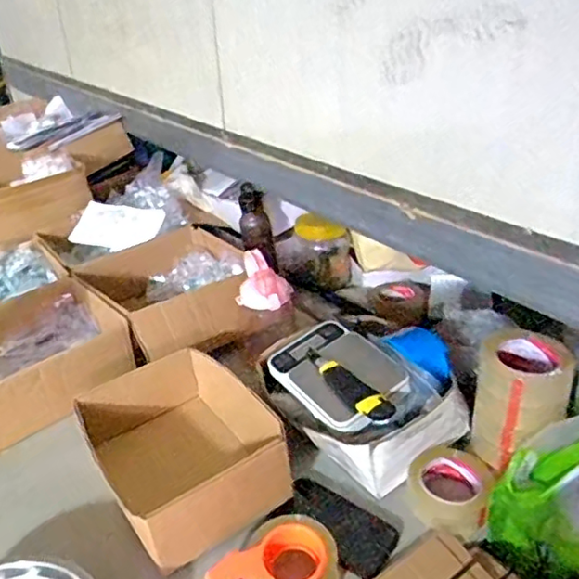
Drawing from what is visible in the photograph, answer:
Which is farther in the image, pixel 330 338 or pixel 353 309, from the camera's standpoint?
pixel 353 309

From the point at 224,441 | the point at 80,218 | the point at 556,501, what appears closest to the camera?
the point at 556,501

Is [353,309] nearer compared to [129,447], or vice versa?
[129,447]

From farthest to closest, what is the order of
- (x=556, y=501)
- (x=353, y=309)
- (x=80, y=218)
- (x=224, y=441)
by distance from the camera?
(x=80, y=218) > (x=353, y=309) > (x=224, y=441) > (x=556, y=501)

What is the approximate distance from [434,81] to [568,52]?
0.225m

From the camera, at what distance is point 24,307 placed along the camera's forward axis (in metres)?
1.133

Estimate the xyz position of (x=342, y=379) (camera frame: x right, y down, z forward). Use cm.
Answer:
(7.7, 13.1, 88.3)

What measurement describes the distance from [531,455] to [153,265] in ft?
2.909

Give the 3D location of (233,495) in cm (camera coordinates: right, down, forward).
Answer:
(-7.2, 26.2, 76.6)

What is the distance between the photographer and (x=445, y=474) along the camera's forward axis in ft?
2.795

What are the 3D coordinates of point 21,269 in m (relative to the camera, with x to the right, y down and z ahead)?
(-0.593, -0.044, 1.293)

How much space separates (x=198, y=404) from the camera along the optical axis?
3.173 feet

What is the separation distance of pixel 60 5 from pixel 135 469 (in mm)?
1562

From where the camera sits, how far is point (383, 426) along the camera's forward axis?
0.869 m

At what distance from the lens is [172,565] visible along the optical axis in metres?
0.728

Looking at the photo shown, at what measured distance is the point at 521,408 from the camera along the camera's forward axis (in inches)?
29.64

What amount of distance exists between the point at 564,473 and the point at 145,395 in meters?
0.602

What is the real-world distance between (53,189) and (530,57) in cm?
110.7

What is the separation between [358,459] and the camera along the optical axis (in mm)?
810

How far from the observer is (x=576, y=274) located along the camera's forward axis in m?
0.713

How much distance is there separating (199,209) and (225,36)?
492mm

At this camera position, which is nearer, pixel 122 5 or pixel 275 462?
pixel 275 462

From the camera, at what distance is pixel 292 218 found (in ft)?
4.283
